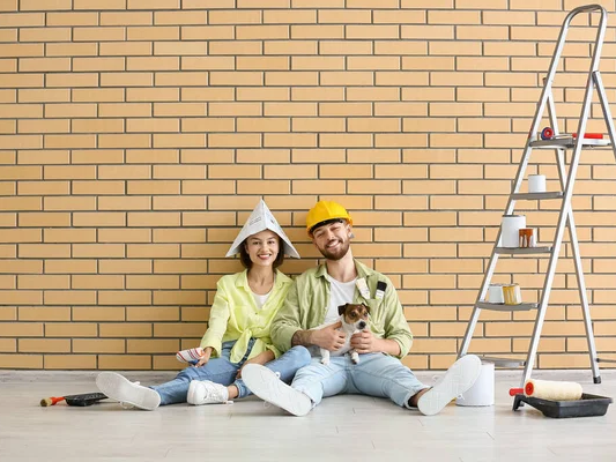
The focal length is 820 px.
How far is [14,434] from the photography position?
2.90 m

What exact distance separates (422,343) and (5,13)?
278cm

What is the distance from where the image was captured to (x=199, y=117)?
4259 millimetres

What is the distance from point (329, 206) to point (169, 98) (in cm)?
103

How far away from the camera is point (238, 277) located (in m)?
4.09

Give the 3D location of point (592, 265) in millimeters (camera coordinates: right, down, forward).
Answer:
(1484, 178, 4299)

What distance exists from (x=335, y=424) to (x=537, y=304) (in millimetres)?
1164

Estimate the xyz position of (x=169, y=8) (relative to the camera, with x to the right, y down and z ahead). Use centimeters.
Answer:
(-73, -116, 426)

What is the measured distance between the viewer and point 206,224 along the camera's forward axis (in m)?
4.25

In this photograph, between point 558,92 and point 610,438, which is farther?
point 558,92

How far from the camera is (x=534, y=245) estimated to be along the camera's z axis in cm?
382

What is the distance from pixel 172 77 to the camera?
4.26 meters

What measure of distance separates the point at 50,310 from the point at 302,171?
1501mm

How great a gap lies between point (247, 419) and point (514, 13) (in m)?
2.55

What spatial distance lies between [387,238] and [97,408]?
5.57ft

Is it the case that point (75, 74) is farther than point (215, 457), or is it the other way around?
point (75, 74)

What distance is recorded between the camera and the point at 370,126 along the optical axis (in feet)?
14.0

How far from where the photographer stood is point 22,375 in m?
4.20

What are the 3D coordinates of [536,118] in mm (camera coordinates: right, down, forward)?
(1093, -538, 3930)

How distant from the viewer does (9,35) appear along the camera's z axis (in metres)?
4.27

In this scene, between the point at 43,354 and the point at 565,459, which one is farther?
the point at 43,354
